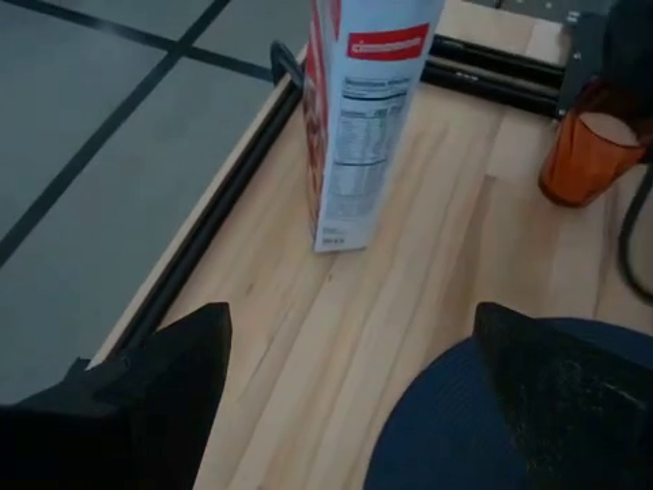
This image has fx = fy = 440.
wrist-cam vertical offset from the gripper's centerline to the box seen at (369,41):
up: 8.0 centimeters
L/R of the box w.r.t. gripper:
right
the box offset from the gripper tips along pointing direction:
16.1 centimeters
